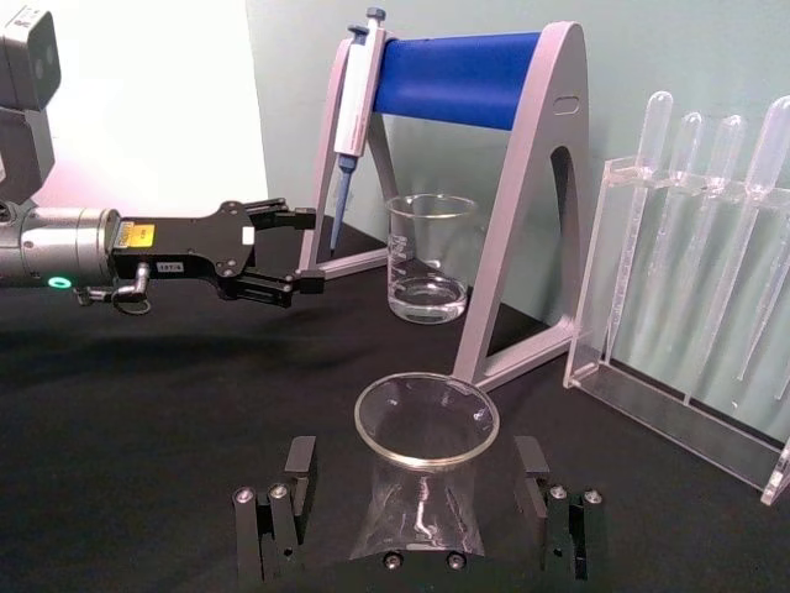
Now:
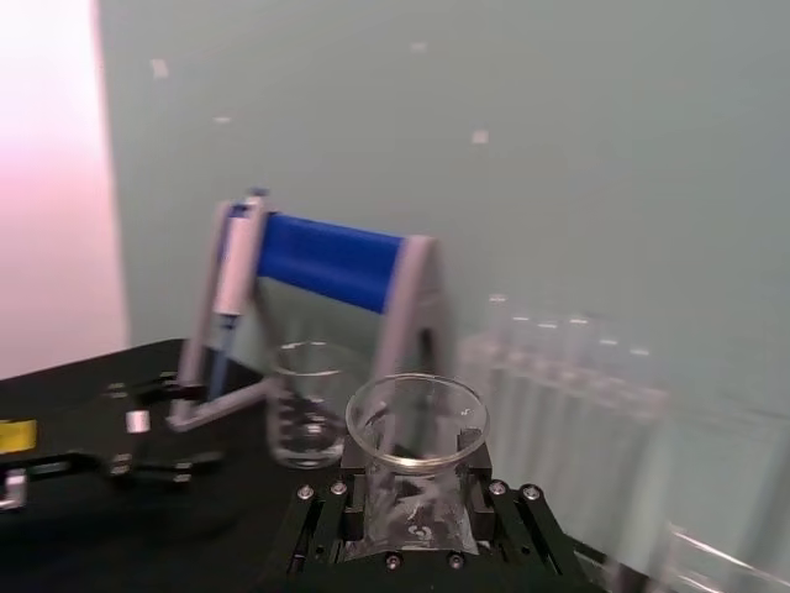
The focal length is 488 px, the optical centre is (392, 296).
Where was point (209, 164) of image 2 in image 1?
[336, 18]
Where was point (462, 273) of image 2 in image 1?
[616, 92]
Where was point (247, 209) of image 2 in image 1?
[364, 33]
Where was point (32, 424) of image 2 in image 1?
[152, 227]
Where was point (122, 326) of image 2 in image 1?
hidden
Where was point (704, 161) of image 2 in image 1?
out of view
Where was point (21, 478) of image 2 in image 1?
[144, 271]
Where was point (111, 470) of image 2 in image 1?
[218, 272]
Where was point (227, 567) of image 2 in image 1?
[335, 393]
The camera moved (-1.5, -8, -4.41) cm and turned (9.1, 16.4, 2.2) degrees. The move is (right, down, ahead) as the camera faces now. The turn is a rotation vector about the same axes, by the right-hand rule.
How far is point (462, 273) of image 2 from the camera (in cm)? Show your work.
Match in image 1: (616, 92)
Lens distortion: small
Corrected for the turn = (616, 92) rotated by (-9.1, -16.4, -2.2) degrees = (451, 186)
Shift in y = 186 - 273 = -87 px
Pixels from centre = 186 - 296 = -110 px
Depth = (focal length × move down - pixels from centre × move ahead) / shift = (488 × (-8) - (-110) × (-4.41)) / (-87) = (-3904 - 485.1) / (-87) = -4389.1 / (-87) = 50.4 cm
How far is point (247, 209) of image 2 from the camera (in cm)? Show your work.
Match in image 1: (364, 33)
Lens distortion: small
Corrected for the turn = (364, 33) rotated by (-9.1, -16.4, -2.2) degrees = (216, 118)
Shift in y = 118 - 209 = -91 px
Pixels from centre = 118 - 296 = -178 px
Depth = (focal length × move down - pixels from centre × move ahead) / shift = (488 × (-8) - (-178) × (-4.41)) / (-91) = (-3904 - 784.98) / (-91) = -4688.98 / (-91) = 51.5 cm
